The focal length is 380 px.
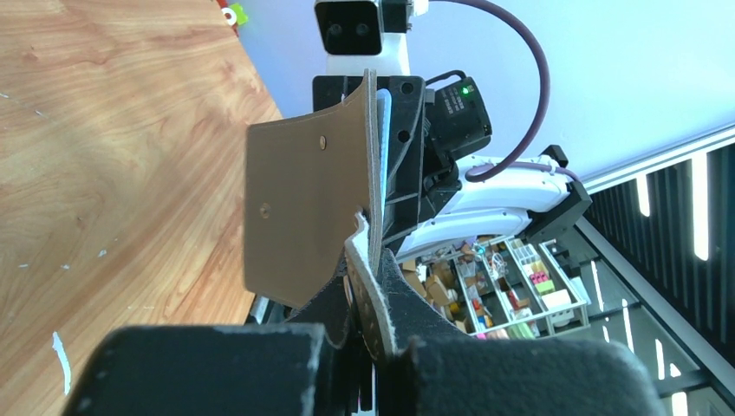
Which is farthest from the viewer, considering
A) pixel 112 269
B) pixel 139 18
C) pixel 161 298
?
pixel 139 18

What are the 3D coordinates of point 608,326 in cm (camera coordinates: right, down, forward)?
(270.7, 132.3, 428.5)

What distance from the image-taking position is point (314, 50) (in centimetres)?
68.1

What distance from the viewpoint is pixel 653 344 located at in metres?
3.994

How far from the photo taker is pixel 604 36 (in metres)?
0.657

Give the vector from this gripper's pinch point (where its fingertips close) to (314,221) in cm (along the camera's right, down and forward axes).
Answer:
(-2.7, -1.3, 2.5)

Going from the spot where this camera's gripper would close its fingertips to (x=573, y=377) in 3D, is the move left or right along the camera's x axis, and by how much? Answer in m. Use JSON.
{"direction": "right", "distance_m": 0.018}

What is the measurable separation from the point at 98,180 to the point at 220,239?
0.127m

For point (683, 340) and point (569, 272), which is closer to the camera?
point (683, 340)

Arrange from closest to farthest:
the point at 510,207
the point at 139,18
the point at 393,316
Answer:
the point at 393,316, the point at 139,18, the point at 510,207

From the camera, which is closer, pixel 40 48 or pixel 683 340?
pixel 40 48

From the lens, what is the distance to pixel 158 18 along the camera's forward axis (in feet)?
1.359

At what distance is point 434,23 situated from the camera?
662 mm

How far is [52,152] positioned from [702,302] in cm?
470.7

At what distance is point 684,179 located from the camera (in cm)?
317.7

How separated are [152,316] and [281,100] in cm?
53.8

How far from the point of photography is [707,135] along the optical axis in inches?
29.29

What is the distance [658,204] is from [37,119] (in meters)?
4.494

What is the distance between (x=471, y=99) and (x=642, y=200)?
4.367m

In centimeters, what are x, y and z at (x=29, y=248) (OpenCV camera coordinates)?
(-19.2, 2.0, 20.6)

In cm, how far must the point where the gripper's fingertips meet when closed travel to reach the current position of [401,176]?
10.8

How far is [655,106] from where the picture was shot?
0.721 m

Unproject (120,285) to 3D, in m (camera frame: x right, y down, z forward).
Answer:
(-0.171, 0.050, 0.250)

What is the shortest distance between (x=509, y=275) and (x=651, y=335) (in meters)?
1.611

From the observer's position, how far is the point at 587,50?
0.670m

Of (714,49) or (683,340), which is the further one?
(683,340)

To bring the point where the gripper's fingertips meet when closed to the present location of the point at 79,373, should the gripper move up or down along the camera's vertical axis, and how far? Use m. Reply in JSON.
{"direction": "down", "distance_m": 0.073}
